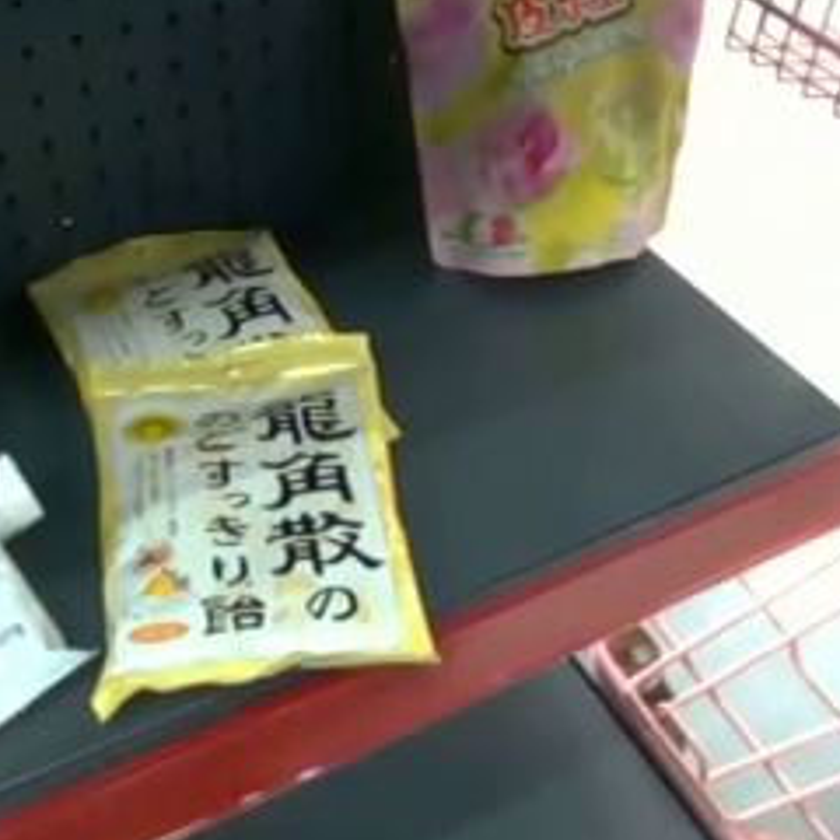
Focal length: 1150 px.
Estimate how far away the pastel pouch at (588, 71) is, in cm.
60.0
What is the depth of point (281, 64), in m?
0.592
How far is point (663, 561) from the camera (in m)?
0.516
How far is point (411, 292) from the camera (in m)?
0.613
